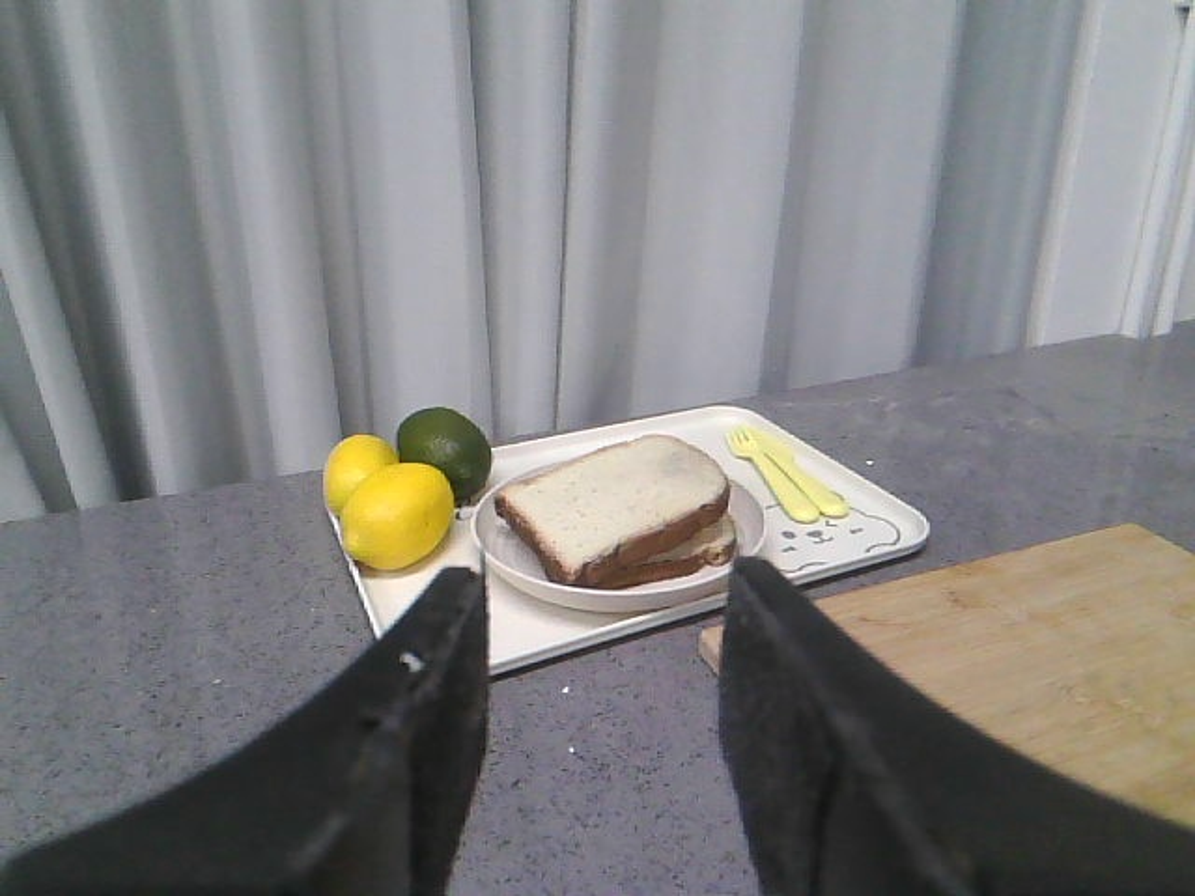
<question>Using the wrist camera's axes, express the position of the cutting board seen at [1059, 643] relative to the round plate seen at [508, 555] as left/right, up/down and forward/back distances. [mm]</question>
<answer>right 316 millimeters / down 31 millimeters / back 103 millimeters</answer>
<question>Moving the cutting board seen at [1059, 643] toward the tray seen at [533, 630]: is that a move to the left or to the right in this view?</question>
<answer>left</answer>
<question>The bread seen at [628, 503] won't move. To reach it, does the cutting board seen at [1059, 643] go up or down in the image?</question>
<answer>up</answer>
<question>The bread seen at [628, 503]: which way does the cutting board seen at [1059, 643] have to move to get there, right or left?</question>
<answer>left</answer>
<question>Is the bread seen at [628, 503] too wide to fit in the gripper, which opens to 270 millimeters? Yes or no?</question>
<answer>no</answer>
